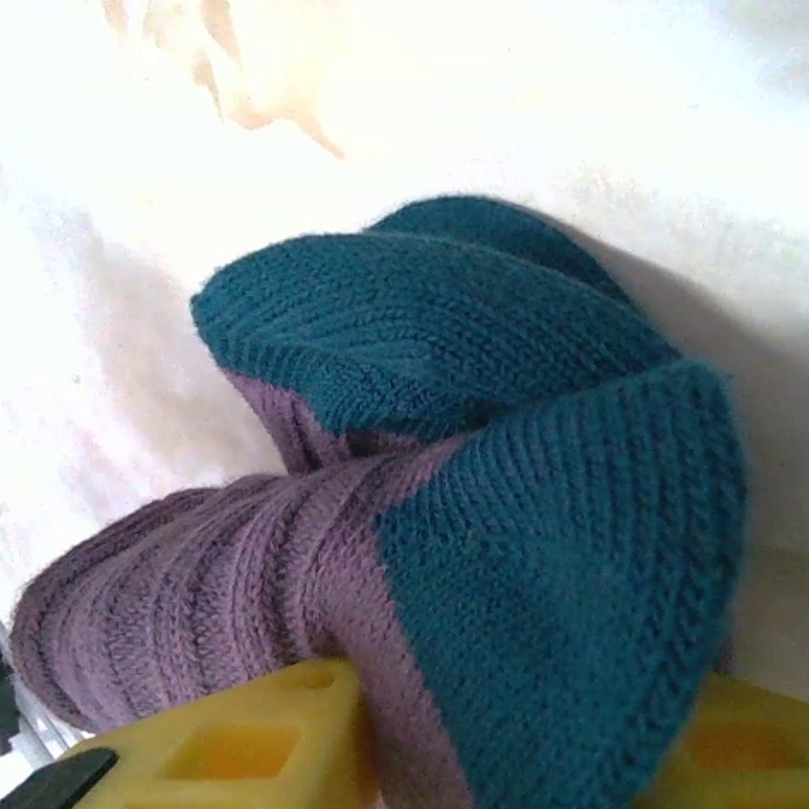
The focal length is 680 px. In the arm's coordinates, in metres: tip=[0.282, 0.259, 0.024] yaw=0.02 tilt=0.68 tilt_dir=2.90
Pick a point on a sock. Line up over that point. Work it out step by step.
Sock: pixel (518, 580)
Spot straight below the gripper: (553, 624)
Offset right in the image: about 0.018 m, ignoring height (the point only appears left of the landing spot because of the viewpoint)
Offset up in the image: about 0.029 m
Image right, in the arm's axes = (cos(yaw), sin(yaw)) = (cos(0.02), sin(0.02)) = (1.000, 0.020)
Image up, in the arm's axes = (-sin(yaw), cos(yaw)) = (-0.020, 1.000)
Move = offset right * image right + offset up * image up = 0.018 * (1.000, 0.020) + 0.029 * (-0.020, 1.000) = (0.017, 0.029) m
Target = tip + move = (0.282, 0.259) + (0.017, 0.029) = (0.299, 0.288) m
Distance to move = sqrt(0.017^2 + 0.029^2) = 0.034 m
Lined up before moving (within 0.02 m)? 0.034 >= 0.02, so no
